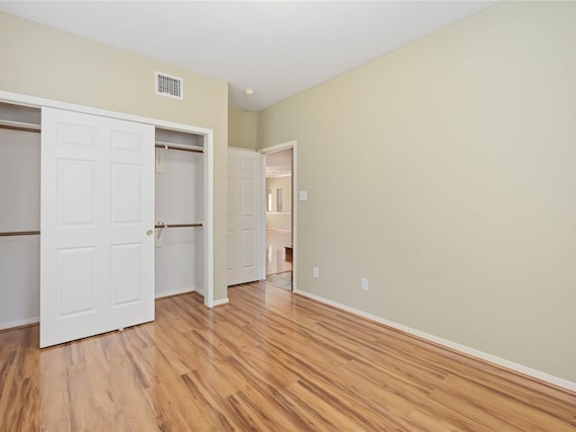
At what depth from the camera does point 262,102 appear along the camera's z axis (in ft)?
13.8

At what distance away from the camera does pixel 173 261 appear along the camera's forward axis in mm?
3751

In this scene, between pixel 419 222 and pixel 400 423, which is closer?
pixel 400 423

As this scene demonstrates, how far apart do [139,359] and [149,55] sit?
9.50 ft

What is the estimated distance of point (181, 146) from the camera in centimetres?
346

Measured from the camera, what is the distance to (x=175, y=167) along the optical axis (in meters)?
3.72

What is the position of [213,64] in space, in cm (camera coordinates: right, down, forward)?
(-83, -166, 307)

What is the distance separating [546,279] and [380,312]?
1409 mm

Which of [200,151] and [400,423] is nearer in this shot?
[400,423]

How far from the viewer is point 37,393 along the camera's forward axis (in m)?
1.78

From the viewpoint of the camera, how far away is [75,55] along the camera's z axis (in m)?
2.49

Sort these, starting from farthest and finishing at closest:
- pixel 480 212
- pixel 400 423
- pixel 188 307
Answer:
pixel 188 307
pixel 480 212
pixel 400 423

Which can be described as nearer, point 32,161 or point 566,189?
point 566,189

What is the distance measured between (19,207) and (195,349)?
222cm

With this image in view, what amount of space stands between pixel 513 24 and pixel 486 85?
417 mm

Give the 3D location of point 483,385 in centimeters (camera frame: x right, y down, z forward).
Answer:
(134, 117, 200)

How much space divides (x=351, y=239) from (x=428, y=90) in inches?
65.6

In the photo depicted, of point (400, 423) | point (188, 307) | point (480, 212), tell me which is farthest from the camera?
point (188, 307)

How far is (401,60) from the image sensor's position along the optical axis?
9.29 feet

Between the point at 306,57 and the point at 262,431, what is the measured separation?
3192 millimetres

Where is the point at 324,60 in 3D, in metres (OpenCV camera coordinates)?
(0.38, -1.66, 3.03)

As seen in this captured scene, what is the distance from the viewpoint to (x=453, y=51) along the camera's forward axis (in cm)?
247

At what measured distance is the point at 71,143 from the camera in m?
2.45
